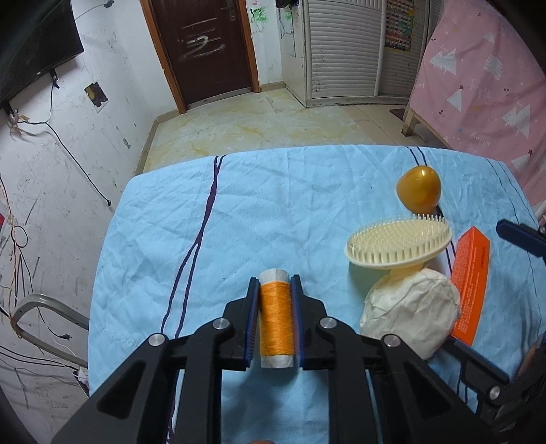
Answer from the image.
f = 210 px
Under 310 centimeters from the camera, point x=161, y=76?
yes

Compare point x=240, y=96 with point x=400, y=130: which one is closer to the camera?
point x=400, y=130

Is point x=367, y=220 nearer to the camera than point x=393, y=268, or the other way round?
point x=393, y=268

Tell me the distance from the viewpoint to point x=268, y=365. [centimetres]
about 9.4 centimeters

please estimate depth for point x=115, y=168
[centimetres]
about 104.9 centimeters

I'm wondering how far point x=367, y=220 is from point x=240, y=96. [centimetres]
about 228.1 centimeters

